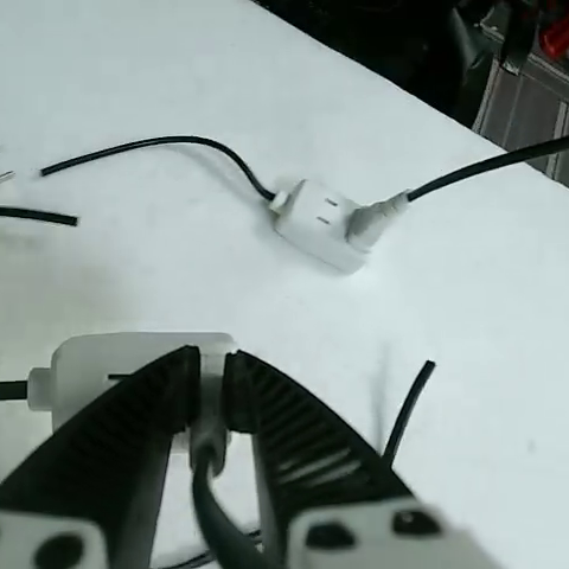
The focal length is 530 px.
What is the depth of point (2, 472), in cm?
20.8
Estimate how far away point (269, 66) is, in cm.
31.6
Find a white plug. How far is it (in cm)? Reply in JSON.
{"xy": [337, 230], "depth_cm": 26.4}
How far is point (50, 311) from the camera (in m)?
0.234
